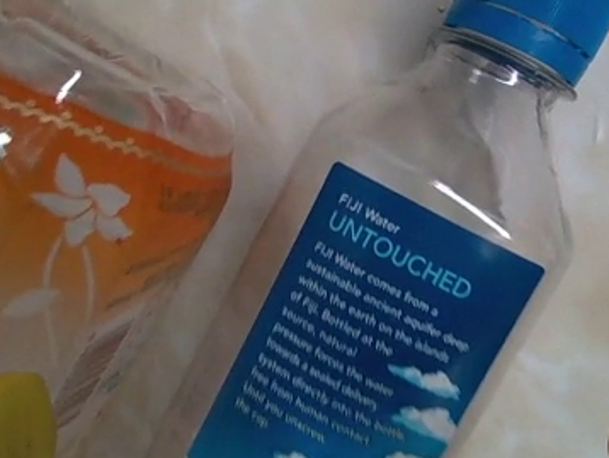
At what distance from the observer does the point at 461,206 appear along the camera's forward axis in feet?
0.365

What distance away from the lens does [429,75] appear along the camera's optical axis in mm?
129

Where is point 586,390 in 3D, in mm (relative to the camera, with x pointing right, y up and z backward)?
(70, -40, -167)

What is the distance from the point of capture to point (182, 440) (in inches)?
5.12

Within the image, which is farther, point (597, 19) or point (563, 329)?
point (563, 329)

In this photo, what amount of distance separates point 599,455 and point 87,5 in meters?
0.175

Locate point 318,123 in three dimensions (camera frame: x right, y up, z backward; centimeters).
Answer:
(0.4, 2.7, -16.9)

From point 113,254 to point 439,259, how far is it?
0.054 m

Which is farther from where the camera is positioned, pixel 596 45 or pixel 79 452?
pixel 79 452

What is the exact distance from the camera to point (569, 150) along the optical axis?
0.519ft

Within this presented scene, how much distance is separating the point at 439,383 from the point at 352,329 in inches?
0.69

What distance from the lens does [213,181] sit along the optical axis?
136 millimetres

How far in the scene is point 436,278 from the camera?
0.112m

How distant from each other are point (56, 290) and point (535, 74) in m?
0.093

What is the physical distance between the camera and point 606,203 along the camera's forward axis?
0.521 feet

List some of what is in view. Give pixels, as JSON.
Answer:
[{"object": "clear Fiji water bottle", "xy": [381, 370]}]

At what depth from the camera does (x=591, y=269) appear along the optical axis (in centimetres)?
16.2

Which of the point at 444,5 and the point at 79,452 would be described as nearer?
the point at 444,5
